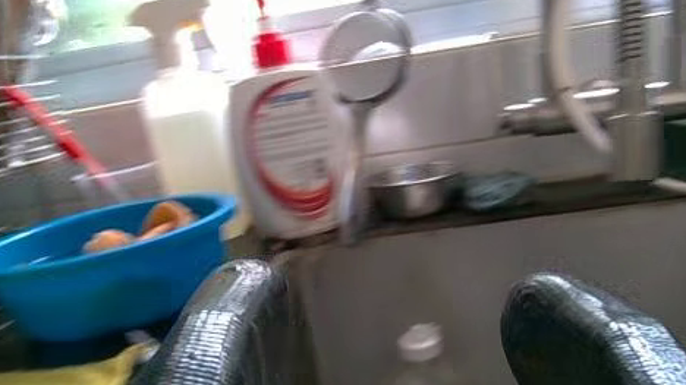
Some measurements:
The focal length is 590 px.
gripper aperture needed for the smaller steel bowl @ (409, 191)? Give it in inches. 2.7 inches.
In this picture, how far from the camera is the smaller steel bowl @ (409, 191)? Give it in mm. 468 millimeters.
